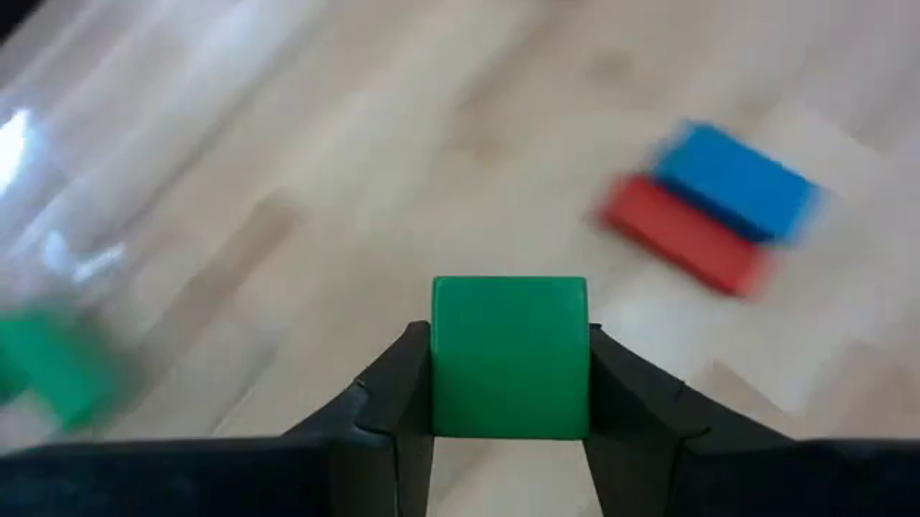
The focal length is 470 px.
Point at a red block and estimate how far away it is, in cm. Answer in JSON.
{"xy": [684, 236], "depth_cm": 20.8}
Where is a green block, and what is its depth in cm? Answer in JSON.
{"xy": [509, 320], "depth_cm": 8.8}
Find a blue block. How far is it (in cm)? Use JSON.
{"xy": [713, 171], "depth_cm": 19.9}
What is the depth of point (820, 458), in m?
0.039
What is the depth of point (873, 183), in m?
0.221
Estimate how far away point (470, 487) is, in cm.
21.5
